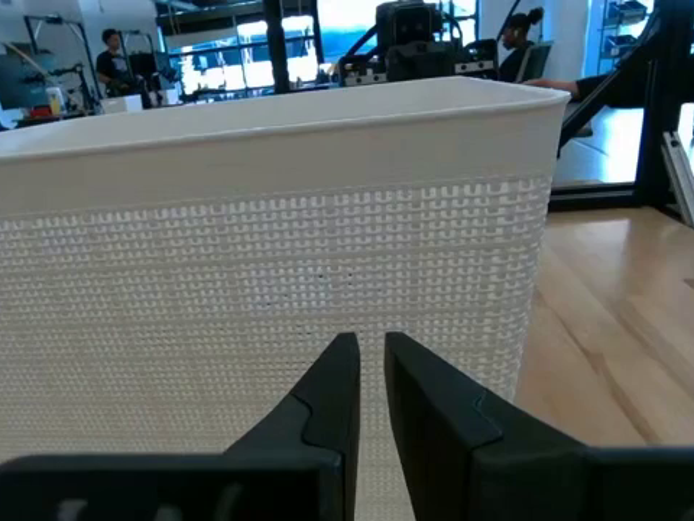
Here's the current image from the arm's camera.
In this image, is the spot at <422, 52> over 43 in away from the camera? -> Nope.
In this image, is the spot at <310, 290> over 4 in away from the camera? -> Yep.
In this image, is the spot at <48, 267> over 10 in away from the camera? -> Nope.
